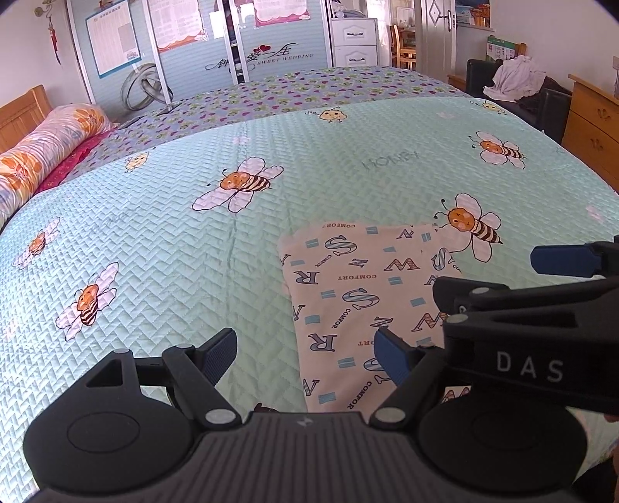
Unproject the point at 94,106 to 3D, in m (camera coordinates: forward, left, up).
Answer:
(1.077, 1.133, 0.845)

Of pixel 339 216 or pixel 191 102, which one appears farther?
pixel 191 102

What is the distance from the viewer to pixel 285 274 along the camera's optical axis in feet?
1.04

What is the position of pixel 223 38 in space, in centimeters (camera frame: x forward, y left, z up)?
(168.1, 63.1, 175.2)

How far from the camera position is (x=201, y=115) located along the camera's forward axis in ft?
3.09

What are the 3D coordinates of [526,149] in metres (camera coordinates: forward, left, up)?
(0.515, -0.553, 0.281)

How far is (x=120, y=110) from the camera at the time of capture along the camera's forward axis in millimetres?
1857

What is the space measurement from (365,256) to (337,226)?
5.7cm

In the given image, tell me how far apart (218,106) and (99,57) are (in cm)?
178.5

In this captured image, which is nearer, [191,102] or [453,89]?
[453,89]

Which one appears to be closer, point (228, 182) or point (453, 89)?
point (228, 182)

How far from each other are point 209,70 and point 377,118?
191.3 centimetres

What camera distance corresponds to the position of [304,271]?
0.31 m

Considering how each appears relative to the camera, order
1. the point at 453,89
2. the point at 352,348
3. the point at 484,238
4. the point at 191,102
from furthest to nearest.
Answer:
the point at 191,102
the point at 453,89
the point at 484,238
the point at 352,348

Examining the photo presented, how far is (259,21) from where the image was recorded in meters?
1.62

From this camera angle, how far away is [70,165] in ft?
2.95

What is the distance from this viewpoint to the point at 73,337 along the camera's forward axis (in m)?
0.30

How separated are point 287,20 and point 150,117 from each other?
141.0cm

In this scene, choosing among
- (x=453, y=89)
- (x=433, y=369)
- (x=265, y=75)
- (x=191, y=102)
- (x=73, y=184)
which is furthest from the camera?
(x=265, y=75)

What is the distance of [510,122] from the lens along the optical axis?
2.093 ft

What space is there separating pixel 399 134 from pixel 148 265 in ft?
1.92

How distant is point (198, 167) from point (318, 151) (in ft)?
0.88

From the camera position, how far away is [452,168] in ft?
1.55
